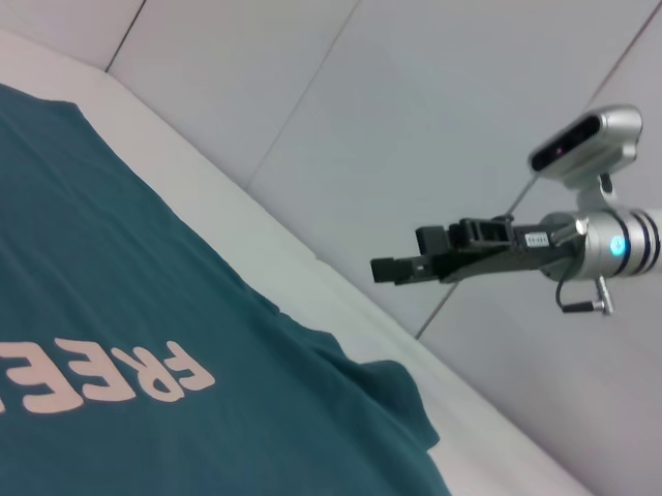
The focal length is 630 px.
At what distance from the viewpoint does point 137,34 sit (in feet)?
3.794

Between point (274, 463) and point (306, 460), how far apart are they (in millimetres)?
33

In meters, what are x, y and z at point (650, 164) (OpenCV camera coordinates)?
(0.405, -0.109, 0.791)

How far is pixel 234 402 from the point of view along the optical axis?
439 millimetres

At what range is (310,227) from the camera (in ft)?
3.283

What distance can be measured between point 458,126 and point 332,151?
0.199m

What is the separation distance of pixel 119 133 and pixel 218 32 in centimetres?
31.3

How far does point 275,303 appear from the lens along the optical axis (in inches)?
26.34

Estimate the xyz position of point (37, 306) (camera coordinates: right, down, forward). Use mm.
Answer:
(-177, 34, 394)

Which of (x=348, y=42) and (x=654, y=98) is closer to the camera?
(x=654, y=98)

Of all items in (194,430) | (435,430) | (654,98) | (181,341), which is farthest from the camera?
(654,98)

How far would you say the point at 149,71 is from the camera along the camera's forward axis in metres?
1.144

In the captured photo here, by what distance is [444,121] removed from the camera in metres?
0.912

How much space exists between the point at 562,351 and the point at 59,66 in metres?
0.854

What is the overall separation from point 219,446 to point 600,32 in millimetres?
731

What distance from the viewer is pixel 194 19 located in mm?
1103

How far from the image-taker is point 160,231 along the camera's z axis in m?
0.634

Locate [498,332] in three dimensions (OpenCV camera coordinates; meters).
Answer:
(0.236, 0.109, 0.859)

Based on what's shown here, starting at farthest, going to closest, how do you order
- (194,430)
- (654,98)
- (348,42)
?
(348,42) > (654,98) > (194,430)

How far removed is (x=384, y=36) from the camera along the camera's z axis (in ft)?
3.135

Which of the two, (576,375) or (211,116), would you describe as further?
(211,116)

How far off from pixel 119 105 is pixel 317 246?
1.279 ft

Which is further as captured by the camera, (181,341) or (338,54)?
(338,54)
